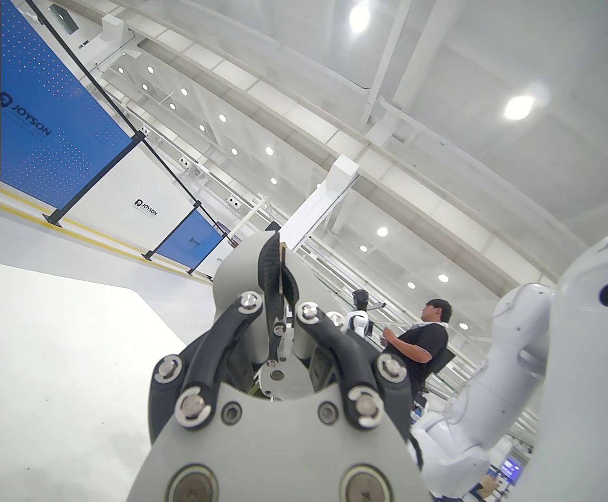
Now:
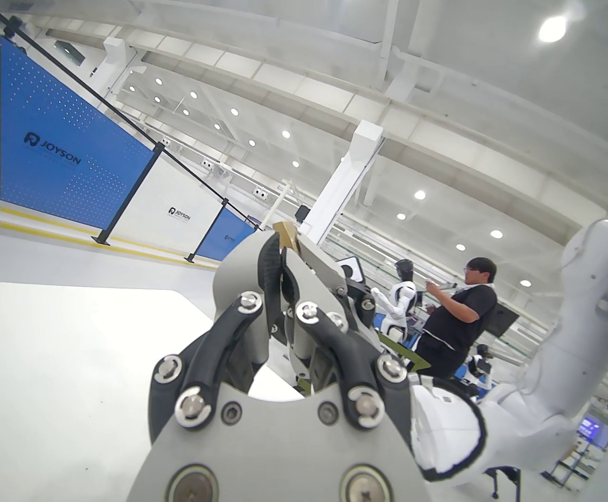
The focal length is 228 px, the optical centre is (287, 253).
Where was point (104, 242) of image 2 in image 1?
[56, 223]
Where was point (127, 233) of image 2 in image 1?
[83, 217]
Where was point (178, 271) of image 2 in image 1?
[133, 267]
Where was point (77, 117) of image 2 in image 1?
[58, 88]
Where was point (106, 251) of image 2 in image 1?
[56, 233]
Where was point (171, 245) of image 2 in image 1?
[130, 238]
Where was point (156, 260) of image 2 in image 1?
[110, 251]
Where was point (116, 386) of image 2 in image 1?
[63, 384]
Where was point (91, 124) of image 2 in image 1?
[72, 97]
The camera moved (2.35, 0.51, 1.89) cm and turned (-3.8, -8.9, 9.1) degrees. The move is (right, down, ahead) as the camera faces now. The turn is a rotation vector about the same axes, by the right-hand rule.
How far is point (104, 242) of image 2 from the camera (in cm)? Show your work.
Same point in image 1: (56, 223)
Lens distortion: too large to triangulate
Estimated depth ≈ 220.5 cm
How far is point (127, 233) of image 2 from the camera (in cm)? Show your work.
Same point in image 1: (83, 217)
Lens distortion: too large to triangulate
Estimated depth ≈ 246.1 cm
